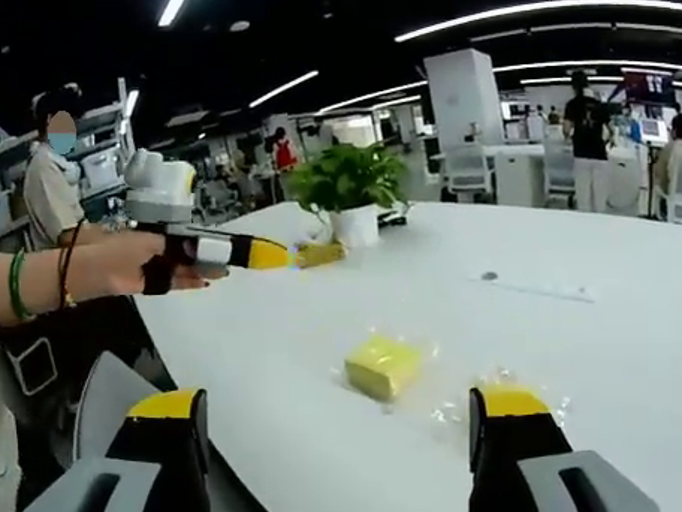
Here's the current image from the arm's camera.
Find the real distance, not the image one, between the spot at pixel (383, 297) and the spot at pixel (246, 466). Tell me briefly.
It comes to 0.438 meters.
Estimate depth: the spot at pixel (302, 234). Tell me briefly.
The depth is 1.279 meters.
i need the depth for the spot at pixel (435, 286)
Tell me briefly.
About 0.657 meters from the camera.
What is the true 3D distance from the spot at pixel (435, 286) to the spot at pixel (302, 234)? Tell me briefly.
Approximately 0.735 meters.
which is deeper the spot at pixel (246, 466) or the spot at pixel (374, 211)
Tell me briefly.
The spot at pixel (374, 211), it's more distant.
